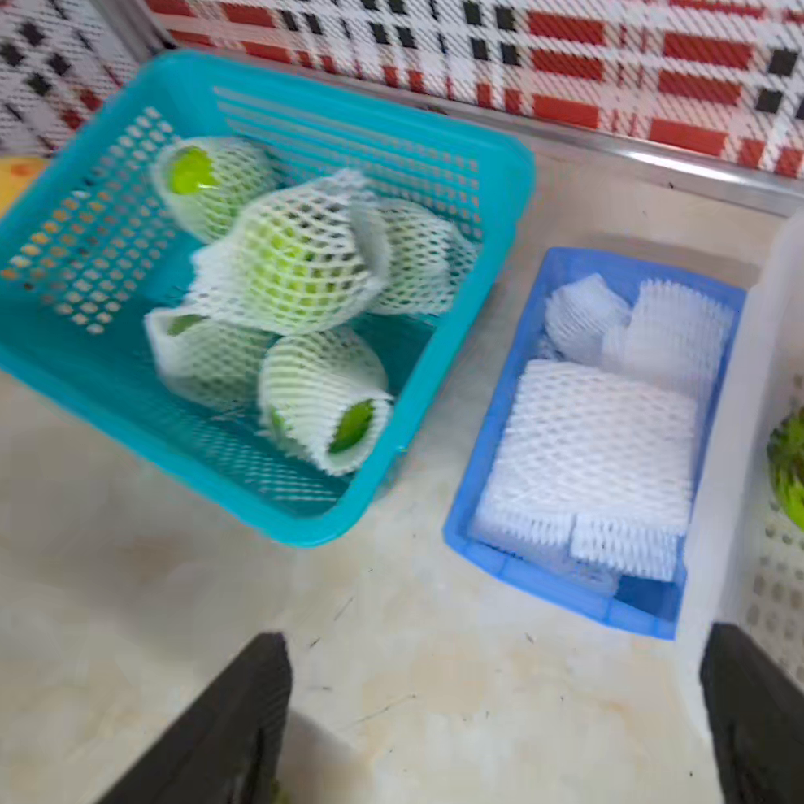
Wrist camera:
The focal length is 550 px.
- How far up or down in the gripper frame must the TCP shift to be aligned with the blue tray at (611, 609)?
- The gripper should go 138 millimeters down.
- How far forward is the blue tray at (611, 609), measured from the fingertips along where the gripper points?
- About 131 millimeters, forward only.
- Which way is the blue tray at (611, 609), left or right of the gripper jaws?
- Right!
